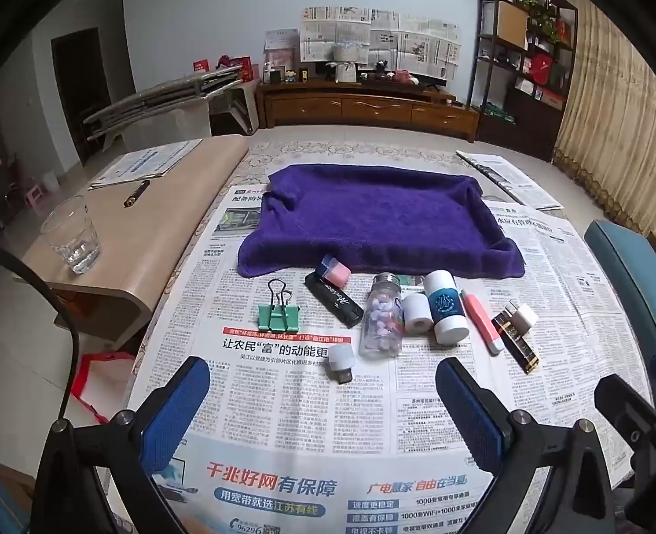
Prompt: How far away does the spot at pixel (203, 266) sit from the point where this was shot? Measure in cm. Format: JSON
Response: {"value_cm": 34.0}

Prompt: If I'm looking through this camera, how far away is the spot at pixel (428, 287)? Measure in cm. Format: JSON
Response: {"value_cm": 27.1}

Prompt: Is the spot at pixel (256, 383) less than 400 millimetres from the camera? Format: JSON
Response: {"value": true}

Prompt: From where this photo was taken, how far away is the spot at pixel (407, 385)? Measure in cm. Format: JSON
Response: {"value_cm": 22.3}

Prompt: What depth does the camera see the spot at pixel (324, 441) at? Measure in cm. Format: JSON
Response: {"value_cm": 19.3}

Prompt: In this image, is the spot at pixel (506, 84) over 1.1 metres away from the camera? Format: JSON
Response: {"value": true}

